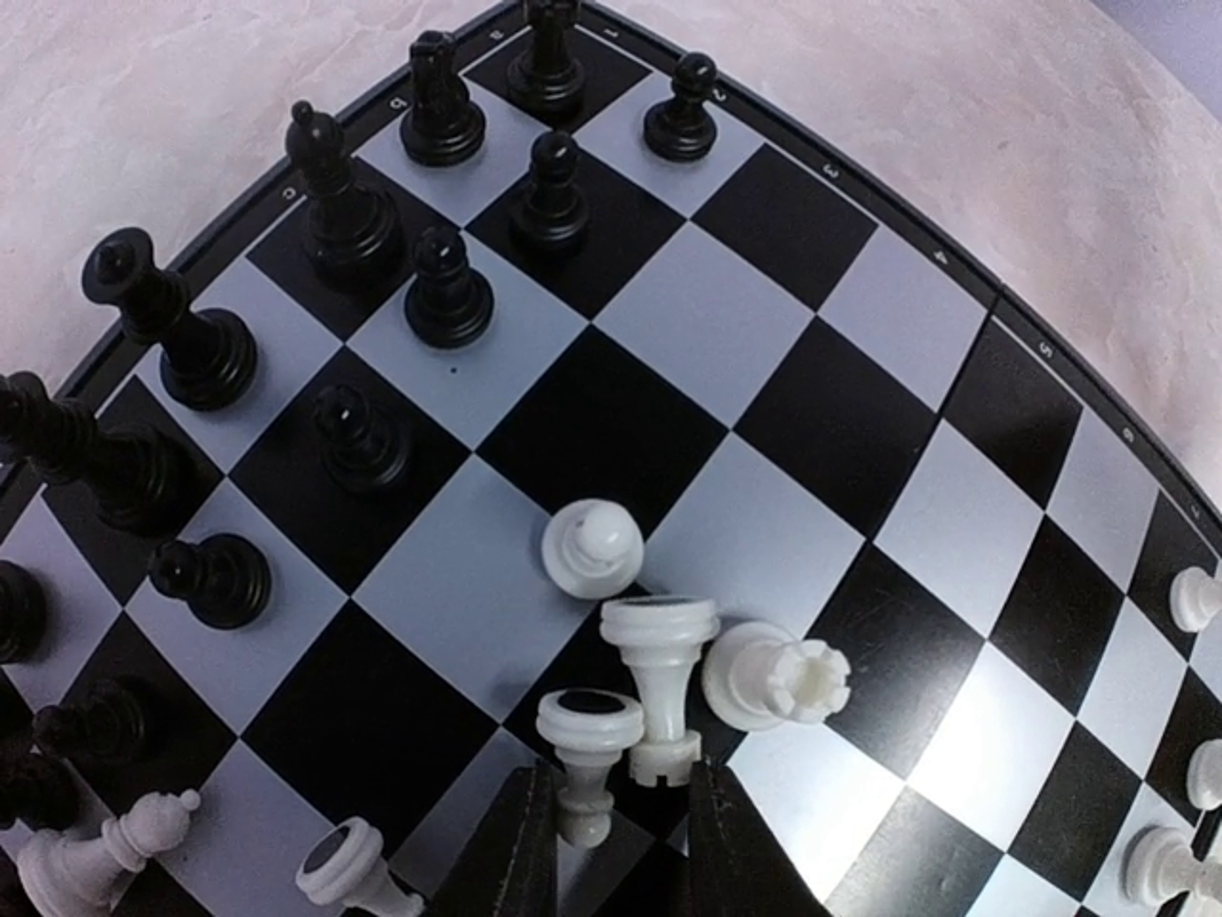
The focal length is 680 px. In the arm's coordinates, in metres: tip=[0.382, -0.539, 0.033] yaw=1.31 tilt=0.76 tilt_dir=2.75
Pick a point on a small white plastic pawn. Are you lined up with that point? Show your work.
Small white plastic pawn: at (592, 726)
Going straight down, the gripper lands at: (621, 793)
Error right in the image: about -0.004 m
Error up in the image: about 0.012 m
Image right, in the arm's axes = (cos(yaw), sin(yaw)) = (cos(1.31), sin(1.31)) = (0.258, 0.966)
Image up, in the arm's axes = (-sin(yaw), cos(yaw)) = (-0.966, 0.258)
Move = error right * image right + error up * image up = -0.004 * (0.258, 0.966) + 0.012 * (-0.966, 0.258) = (-0.013, -0.001) m
New position = tip + move = (0.382, -0.539) + (-0.013, -0.001) = (0.369, -0.540) m
Distance to move = sqrt((-0.013)^2 + (-0.001)^2) = 0.013 m
Lined up (within 0.02 m)? 0.013 < 0.02, so yes
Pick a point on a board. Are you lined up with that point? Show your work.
Board: at (850, 444)
Going straight down, the gripper lands at: (621, 793)
Error right in the image: about 0.044 m
Error up in the image: about 0.058 m
Image right, in the arm's axes = (cos(yaw), sin(yaw)) = (cos(1.31), sin(1.31)) = (0.258, 0.966)
Image up, in the arm's axes = (-sin(yaw), cos(yaw)) = (-0.966, 0.258)
Move = error right * image right + error up * image up = 0.044 * (0.258, 0.966) + 0.058 * (-0.966, 0.258) = (-0.045, 0.057) m
New position = tip + move = (0.382, -0.539) + (-0.045, 0.057) = (0.337, -0.482) m
Distance to move = sqrt((-0.045)^2 + 0.057^2) = 0.073 m
Lined up (within 0.02 m)? 0.073 >= 0.02, so no
